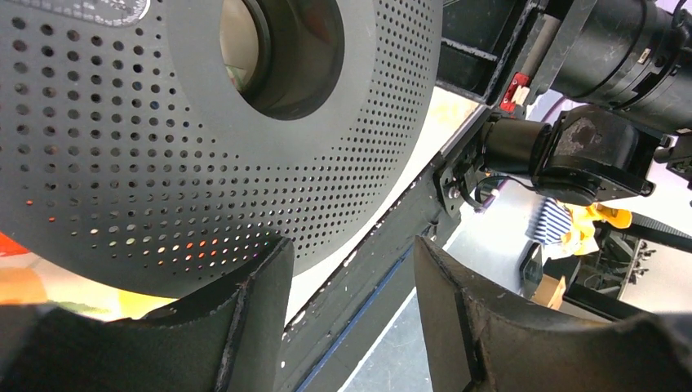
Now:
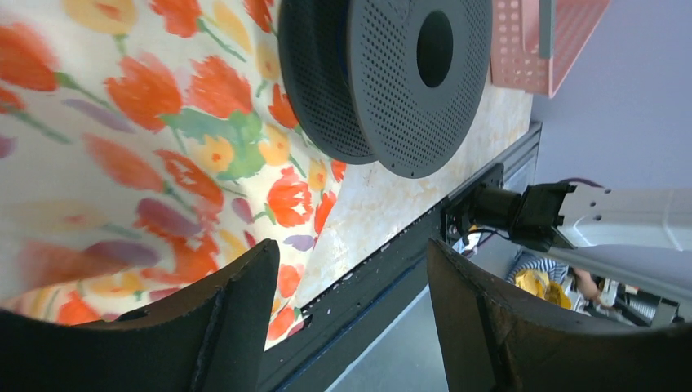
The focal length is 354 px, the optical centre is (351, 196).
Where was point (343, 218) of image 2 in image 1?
hidden
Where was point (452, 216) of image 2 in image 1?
[451, 175]
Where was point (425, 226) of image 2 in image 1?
[413, 202]
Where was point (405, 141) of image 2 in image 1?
[261, 199]
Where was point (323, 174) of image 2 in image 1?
hidden
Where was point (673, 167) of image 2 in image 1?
out of view
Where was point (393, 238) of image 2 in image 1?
[362, 242]
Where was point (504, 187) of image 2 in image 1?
[530, 101]
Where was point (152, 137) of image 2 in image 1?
out of view
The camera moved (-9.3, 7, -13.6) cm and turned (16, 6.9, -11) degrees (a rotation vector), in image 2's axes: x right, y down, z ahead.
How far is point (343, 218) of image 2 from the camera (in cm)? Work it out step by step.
Same point in image 1: hidden, so can't triangulate
Depth by eye ≈ 34.1 cm
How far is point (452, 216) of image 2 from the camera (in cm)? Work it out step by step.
Same point in image 1: (451, 175)
Lens distortion: small
Corrected for the turn = (451, 175) rotated by (-16, -6.9, 11) degrees = (401, 290)
Disparity in y = 290 − 216 = 74 px
Pixels from centre = 290 − 196 = 94 px
Depth = (focal length × move down − pixels from centre × move ahead) ÷ disparity = (354 × 7 − 94 × (-13.6)) ÷ 74 = (2478 − (-1278.4)) ÷ 74 = 3756.4 ÷ 74 = 50.8 cm
